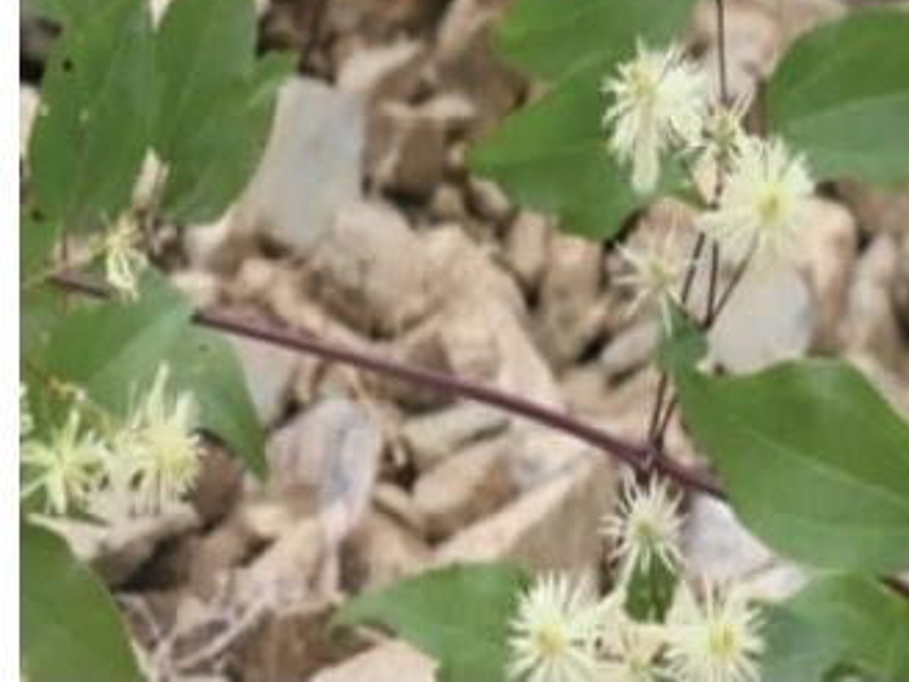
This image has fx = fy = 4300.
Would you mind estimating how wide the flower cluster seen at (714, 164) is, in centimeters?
4 cm
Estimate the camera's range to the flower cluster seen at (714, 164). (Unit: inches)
33 in
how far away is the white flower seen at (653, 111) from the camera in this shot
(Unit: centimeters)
83 cm
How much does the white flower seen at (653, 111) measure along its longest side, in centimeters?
3 cm
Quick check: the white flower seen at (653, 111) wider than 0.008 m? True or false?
true
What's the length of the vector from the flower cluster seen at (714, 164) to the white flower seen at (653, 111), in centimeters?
2 cm
